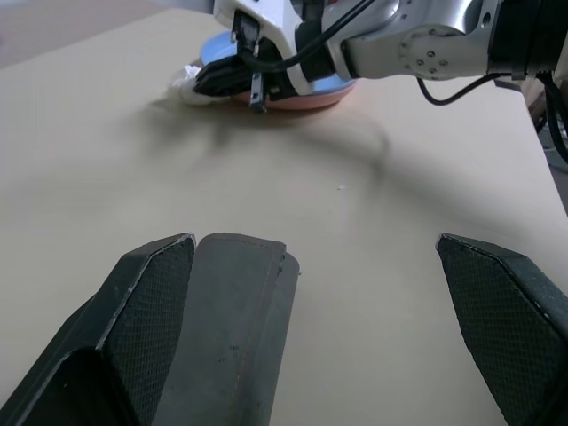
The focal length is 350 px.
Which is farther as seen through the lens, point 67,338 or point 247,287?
point 247,287

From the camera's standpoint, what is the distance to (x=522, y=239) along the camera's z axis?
273 mm

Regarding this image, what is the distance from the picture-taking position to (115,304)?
6.2cm

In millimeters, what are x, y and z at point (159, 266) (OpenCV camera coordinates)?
(-27, 11, 77)

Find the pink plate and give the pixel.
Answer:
[305, 98]

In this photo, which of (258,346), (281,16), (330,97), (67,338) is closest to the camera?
(67,338)

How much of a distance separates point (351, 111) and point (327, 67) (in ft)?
0.37

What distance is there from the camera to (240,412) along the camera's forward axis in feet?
0.45

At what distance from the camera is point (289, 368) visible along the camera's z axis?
180 mm

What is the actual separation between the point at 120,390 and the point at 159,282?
0.074 feet

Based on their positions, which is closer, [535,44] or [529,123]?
[535,44]

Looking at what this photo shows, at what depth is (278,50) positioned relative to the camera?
0.930 ft

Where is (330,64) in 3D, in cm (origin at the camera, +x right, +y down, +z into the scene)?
(3.9, -12.4, 29.2)

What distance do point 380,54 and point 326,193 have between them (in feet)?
0.37

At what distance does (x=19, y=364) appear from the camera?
0.16m

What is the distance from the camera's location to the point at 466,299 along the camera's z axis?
87 millimetres

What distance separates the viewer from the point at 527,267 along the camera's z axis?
72 mm

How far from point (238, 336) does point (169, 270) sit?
3.36 inches
